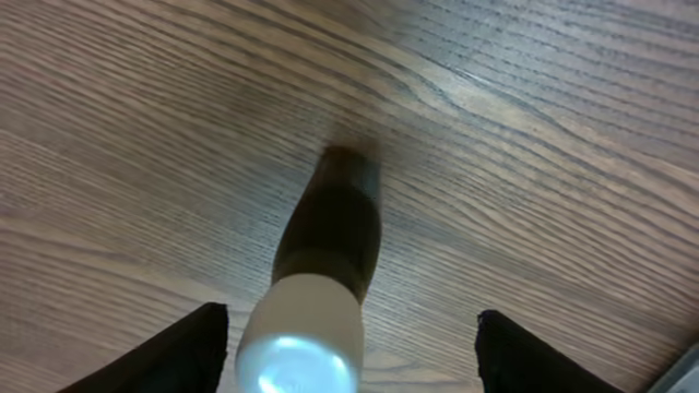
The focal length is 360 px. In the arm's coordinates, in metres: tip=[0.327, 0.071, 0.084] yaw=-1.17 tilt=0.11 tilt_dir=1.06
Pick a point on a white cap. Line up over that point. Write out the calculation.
White cap: pixel (301, 342)
Spot straight below the gripper: (347, 323)
Offset right in the image ~ -0.009 m
Offset up in the image ~ 0.010 m (measured in the arm's xy plane; from this camera angle, the point appears below the landing spot)
Image right, in the arm's axes = (cos(yaw), sin(yaw)) = (cos(-1.17), sin(-1.17)) = (0.390, -0.921)
Image up, in the arm's axes = (-sin(yaw), cos(yaw)) = (0.921, 0.390)
Move = offset right * image right + offset up * image up = -0.009 * (0.390, -0.921) + 0.010 * (0.921, 0.390) = (0.006, 0.012) m
Target = tip + move = (0.327, 0.071) + (0.006, 0.012) = (0.333, 0.083) m
Length of the move = sqrt(0.006**2 + 0.012**2) = 0.013 m
Already lined up (within 0.02 m)? 0.013 < 0.02, so yes
